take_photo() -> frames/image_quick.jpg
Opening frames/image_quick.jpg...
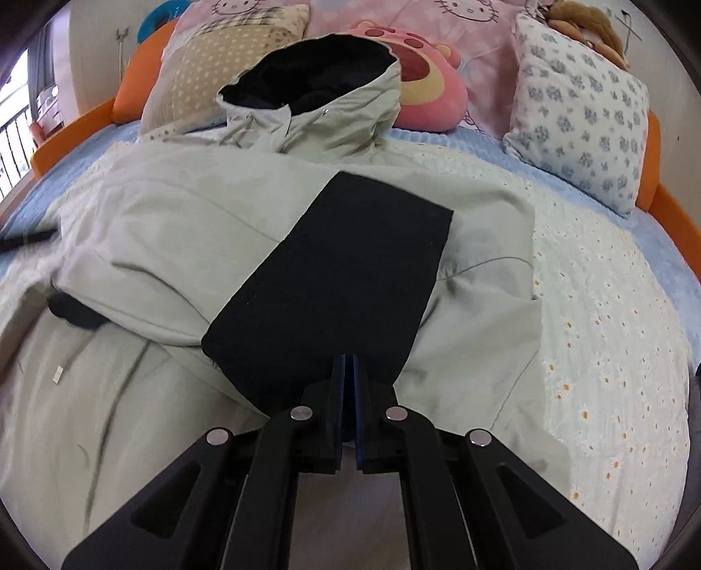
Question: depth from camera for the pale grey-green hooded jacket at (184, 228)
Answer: Around 5.6 inches

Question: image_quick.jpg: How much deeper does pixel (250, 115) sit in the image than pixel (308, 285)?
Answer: Around 5.0 inches

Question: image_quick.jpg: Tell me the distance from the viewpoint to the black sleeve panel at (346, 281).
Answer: Around 5.1 inches

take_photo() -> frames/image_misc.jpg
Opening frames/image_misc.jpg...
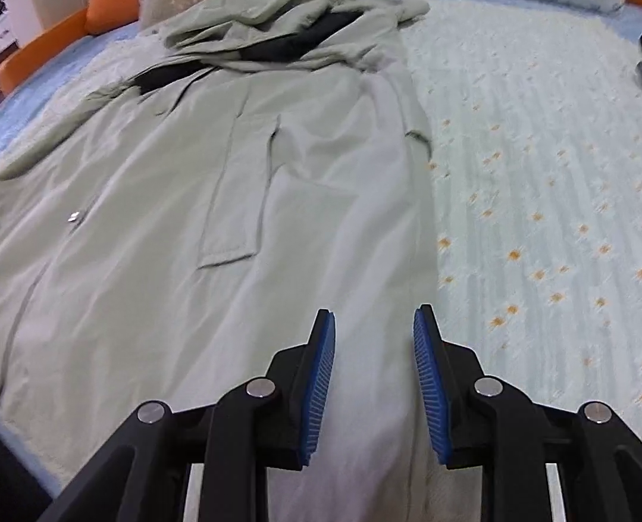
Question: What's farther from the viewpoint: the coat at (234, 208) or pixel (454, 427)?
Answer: The coat at (234, 208)

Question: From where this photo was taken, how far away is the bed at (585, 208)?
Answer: Around 7.4 inches

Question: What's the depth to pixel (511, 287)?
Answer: Around 6.6 inches

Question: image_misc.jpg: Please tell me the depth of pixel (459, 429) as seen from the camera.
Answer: Around 2.7 inches

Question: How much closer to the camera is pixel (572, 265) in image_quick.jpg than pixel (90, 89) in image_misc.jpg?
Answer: 15.0 inches

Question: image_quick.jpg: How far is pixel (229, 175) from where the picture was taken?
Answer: Around 7.1 inches

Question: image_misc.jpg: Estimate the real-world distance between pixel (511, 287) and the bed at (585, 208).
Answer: Around 3.4 inches

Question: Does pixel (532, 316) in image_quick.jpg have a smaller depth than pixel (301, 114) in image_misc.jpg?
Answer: Yes

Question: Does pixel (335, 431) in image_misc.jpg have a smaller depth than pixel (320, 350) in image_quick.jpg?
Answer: No

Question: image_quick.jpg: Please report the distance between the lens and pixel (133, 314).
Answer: Around 4.4 inches

